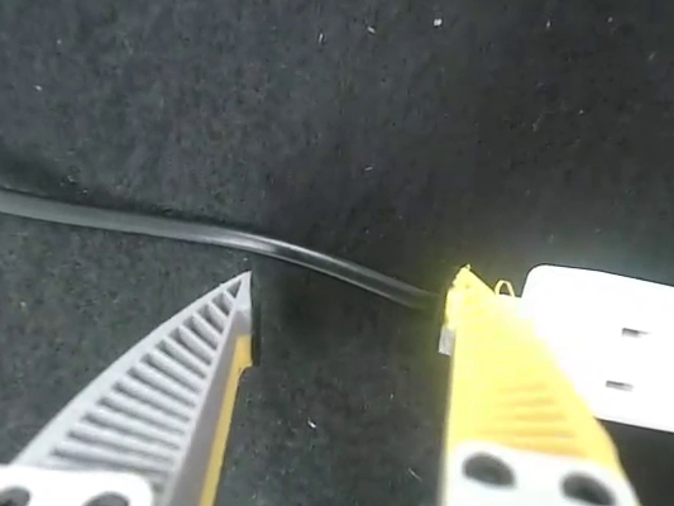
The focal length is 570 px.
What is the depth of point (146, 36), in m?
0.127
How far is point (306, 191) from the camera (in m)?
0.133
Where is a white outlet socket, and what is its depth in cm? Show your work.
Position in the image: (636, 351)
Opposite edges: (618, 423), (644, 281)
Apparent size = √((644 − 618)² + (423 − 281)²) = 144 px
True size ≈ 3.1 cm
Distance = focal length × true size / apparent size = 570 × 3.1 / 144 = 12.3 cm
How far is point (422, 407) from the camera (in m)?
0.141
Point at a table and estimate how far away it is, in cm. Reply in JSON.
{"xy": [371, 66], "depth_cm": 13.0}
